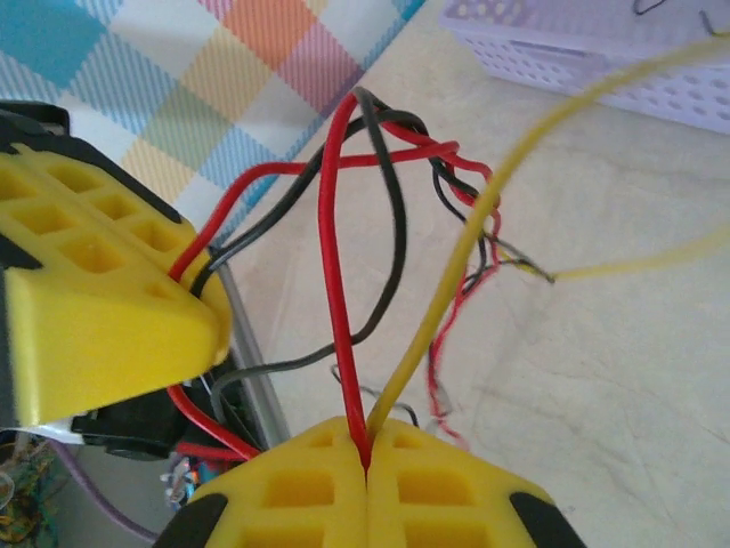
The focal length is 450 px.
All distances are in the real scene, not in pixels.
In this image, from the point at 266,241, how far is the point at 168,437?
27.3 cm

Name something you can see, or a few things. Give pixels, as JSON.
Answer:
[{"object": "yellow wire", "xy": [422, 331]}]

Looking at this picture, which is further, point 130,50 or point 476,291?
point 130,50

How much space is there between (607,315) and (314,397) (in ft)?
0.84

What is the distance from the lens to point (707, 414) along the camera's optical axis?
23.4cm

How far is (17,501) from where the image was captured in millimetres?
632

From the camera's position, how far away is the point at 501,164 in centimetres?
34.8

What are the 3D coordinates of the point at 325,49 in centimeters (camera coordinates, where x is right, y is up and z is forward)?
(-4.6, 30.5, 60.2)

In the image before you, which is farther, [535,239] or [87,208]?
[535,239]

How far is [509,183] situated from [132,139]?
46.4cm

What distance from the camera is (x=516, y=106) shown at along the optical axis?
402 millimetres

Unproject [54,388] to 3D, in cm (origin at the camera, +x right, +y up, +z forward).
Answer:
(-5.9, -2.2, 8.5)

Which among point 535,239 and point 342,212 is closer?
point 535,239

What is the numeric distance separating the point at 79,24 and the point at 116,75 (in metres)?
0.06

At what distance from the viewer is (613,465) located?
252 millimetres

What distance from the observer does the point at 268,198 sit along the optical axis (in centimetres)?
62.2

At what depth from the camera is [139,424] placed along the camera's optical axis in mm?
371

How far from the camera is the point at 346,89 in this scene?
0.65 meters
